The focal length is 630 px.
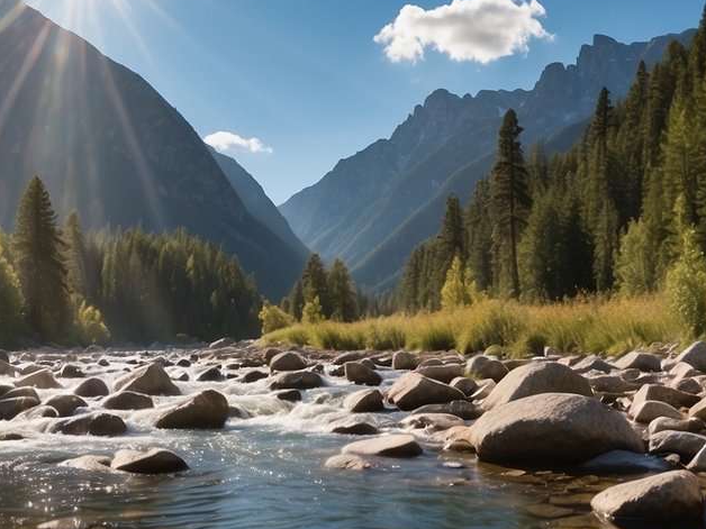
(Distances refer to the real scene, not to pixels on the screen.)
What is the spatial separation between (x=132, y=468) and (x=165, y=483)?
544mm

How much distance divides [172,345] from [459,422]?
69.1 m

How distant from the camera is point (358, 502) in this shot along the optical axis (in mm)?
4719

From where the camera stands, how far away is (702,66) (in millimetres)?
58000

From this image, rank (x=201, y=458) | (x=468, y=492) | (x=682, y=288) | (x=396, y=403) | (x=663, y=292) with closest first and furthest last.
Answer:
(x=468, y=492)
(x=201, y=458)
(x=396, y=403)
(x=682, y=288)
(x=663, y=292)

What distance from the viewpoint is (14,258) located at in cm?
4313

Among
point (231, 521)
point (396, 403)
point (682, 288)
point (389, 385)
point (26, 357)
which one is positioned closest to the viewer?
point (231, 521)

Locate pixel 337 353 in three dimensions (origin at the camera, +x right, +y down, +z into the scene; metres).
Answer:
(-0.75, 3.58, 25.61)

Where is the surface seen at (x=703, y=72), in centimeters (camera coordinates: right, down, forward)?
(2813, -1574, 5685)

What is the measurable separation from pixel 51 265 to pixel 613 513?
45.7 meters

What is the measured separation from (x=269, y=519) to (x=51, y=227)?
4570 centimetres

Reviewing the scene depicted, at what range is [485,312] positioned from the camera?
759 inches

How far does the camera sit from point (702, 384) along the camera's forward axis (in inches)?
357

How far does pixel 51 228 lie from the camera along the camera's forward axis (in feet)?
145

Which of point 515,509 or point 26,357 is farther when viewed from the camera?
point 26,357

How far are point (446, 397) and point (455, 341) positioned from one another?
34.0 ft

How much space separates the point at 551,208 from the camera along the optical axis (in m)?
61.2

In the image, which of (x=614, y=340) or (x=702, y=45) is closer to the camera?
(x=614, y=340)

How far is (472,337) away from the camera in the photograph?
19.0 m

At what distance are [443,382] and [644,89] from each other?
69.9 metres

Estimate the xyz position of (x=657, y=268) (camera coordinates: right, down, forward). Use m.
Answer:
(17.83, 0.30, 41.04)

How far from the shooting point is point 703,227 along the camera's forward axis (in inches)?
1577

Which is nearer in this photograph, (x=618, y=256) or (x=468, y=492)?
(x=468, y=492)
